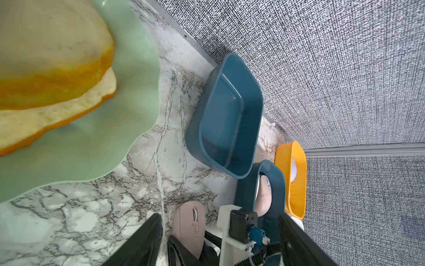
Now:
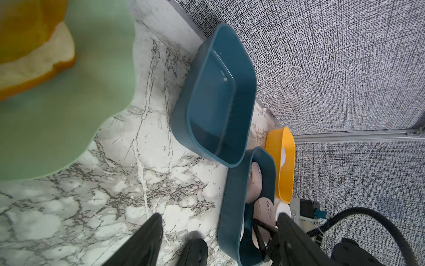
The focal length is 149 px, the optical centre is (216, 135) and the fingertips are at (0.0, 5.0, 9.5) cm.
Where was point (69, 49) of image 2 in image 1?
[112, 85]
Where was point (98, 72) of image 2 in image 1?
[132, 101]
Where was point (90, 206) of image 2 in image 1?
[119, 207]
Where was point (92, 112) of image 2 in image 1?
[127, 132]
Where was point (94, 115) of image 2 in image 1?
[129, 134]
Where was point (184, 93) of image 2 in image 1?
[197, 112]
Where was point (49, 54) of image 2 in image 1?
[100, 90]
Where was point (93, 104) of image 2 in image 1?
[128, 125]
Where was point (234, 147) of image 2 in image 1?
[243, 160]
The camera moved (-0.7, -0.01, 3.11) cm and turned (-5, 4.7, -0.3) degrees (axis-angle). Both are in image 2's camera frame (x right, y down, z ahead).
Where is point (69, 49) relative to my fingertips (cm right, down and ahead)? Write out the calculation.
Match in image 1: (112, 85)
Lens distortion: small
Corrected for the turn = (112, 85) rotated by (5, -4.7, 0.3) degrees = (89, 66)
Disparity in x = 89 - 69 = 20 px
Pixels from centre = 89 - 216 = -127 px
Depth = (focal length × move right - pixels from centre × move ahead) / disparity = (149 × (-0.7) - (-127) × 3.11) / 20 = (-104.3 - (-394.97)) / 20 = 290.67 / 20 = 14.5 cm
Right of the camera ≈ -14.4 cm
Down from the camera ≈ -7.8 cm
Offset = (right, down, depth) - fingertips = (-14.4, -7.8, 14.5) - (0.0, 5.0, 9.5) = (-14.4, -12.8, 5.0) cm
If I closed now, would that point be between the fingertips? no
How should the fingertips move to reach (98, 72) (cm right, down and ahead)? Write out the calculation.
Match in image 1: (132, 101)
Lens distortion: small
Corrected for the turn = (132, 101) rotated by (5, -4.7, 0.3) degrees = (113, 84)
Disparity in x = 113 - 98 = 15 px
Pixels from centre = 113 - 216 = -103 px
Depth = (focal length × move right - pixels from centre × move ahead) / disparity = (149 × (-0.7) - (-103) × 3.11) / 15 = (-104.3 - (-320.33)) / 15 = 216.03 / 15 = 14.4 cm
Right of the camera ≈ -11.4 cm
Down from the camera ≈ -5.7 cm
Offset = (right, down, depth) - fingertips = (-11.4, -5.7, 14.4) - (0.0, 5.0, 9.5) = (-11.4, -10.7, 4.9) cm
If I closed now, would that point be between the fingertips? no
